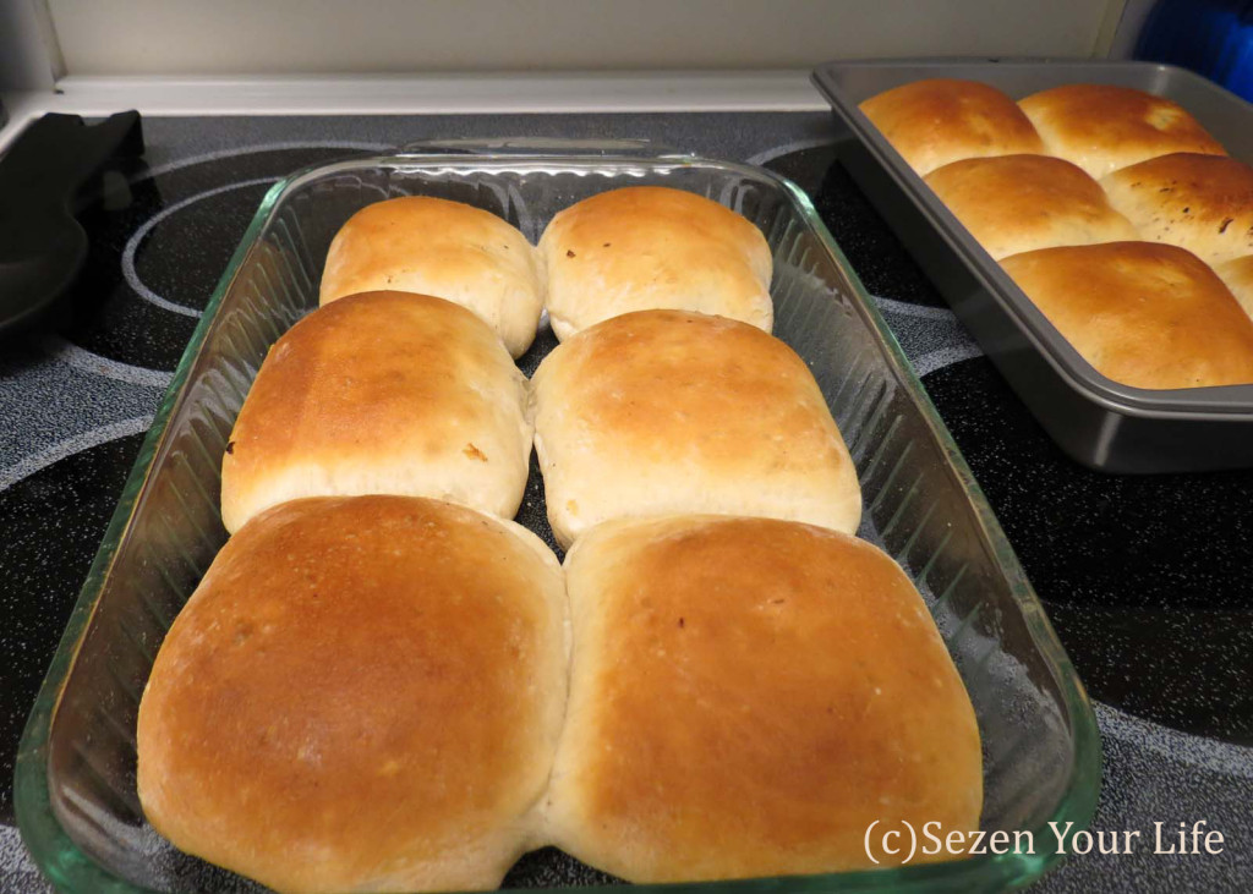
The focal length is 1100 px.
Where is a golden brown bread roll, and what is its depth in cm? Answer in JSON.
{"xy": [751, 703], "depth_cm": 23.4}
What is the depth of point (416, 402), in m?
0.302
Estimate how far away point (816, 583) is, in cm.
25.7
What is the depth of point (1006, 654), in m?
0.262
